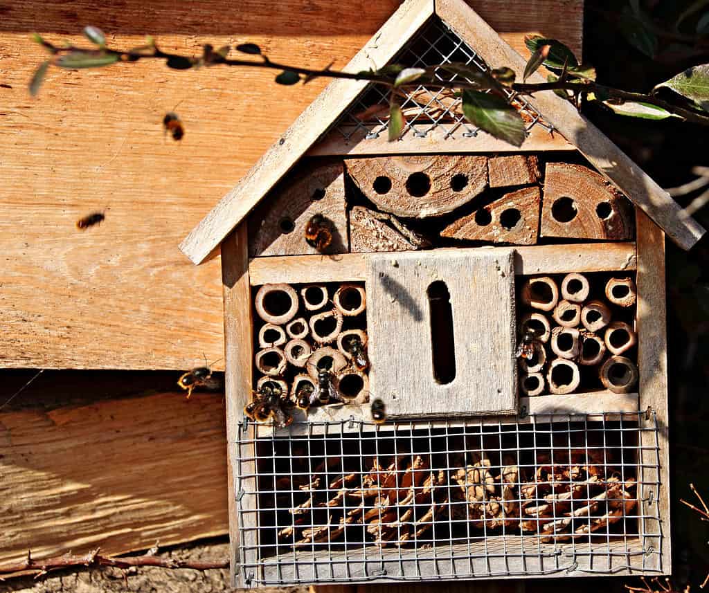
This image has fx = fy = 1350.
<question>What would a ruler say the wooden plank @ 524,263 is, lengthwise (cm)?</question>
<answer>15.7 centimeters</answer>
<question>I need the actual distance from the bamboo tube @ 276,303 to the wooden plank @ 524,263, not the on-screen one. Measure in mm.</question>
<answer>106 millimeters</answer>
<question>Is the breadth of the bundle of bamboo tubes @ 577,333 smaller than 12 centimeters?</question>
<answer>yes</answer>
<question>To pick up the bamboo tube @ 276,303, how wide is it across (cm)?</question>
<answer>1.7 centimeters</answer>
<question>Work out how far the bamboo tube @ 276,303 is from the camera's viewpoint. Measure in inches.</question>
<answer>22.6 inches</answer>
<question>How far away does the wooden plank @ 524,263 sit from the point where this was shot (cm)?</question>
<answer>54.8 centimeters</answer>
